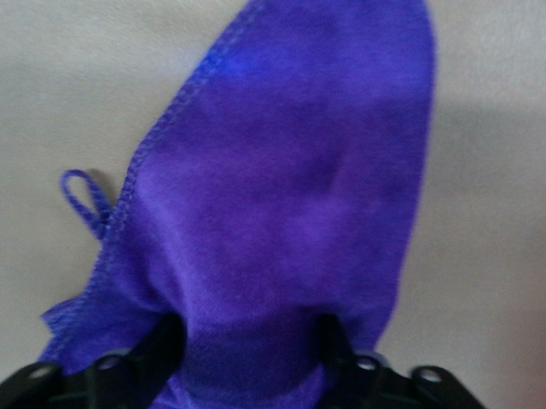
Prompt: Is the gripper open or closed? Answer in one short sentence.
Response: The gripper is open, with its two fingers apart.

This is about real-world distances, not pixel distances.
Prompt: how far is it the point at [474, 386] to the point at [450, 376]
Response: 8.9cm

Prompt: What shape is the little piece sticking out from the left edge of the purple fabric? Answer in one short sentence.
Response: It is a small teardrop-shaped loop.

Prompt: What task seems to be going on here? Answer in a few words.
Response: Handling a purple cloth

